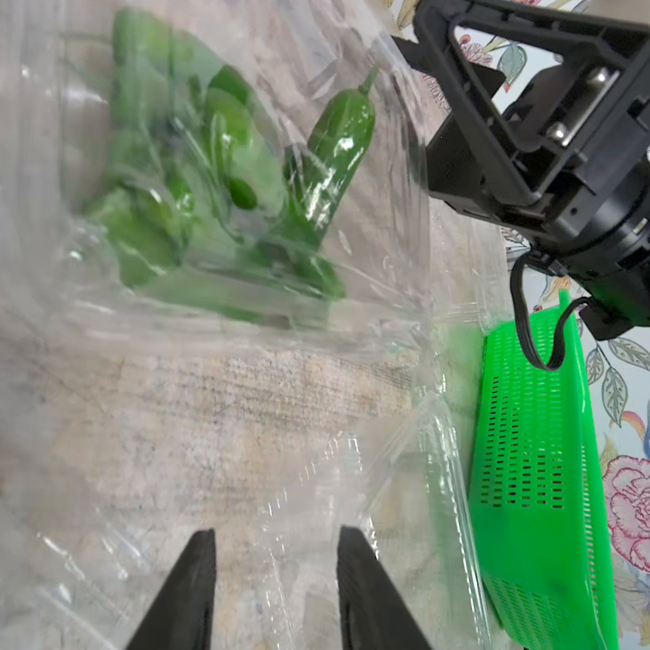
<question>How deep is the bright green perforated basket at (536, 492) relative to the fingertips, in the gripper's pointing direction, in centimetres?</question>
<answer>19.4cm</answer>
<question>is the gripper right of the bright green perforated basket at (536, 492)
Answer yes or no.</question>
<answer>No</answer>
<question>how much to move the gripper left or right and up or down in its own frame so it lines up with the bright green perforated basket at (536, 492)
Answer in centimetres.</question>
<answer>Right 22.3cm, then down 19.8cm</answer>
